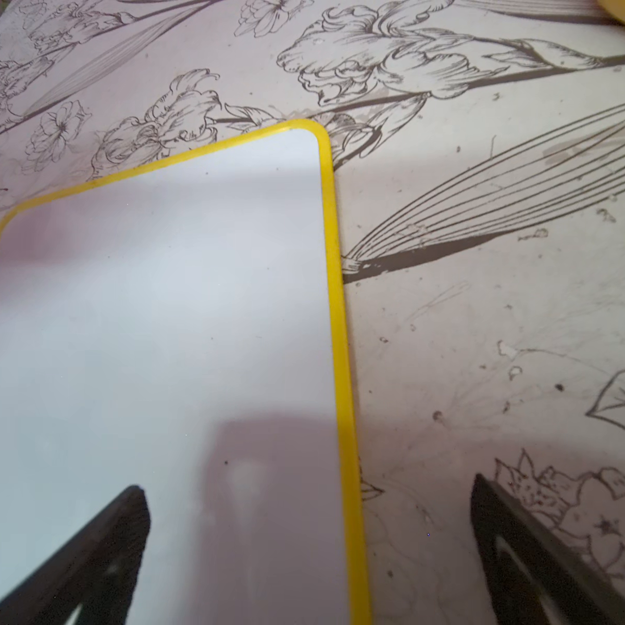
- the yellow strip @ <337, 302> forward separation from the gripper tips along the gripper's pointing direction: 2.4 in
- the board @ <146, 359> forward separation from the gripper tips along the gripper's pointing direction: 2.5 in
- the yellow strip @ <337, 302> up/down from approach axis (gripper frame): up: 1.1 in
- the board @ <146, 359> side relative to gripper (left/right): left
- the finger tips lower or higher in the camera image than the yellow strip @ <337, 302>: lower
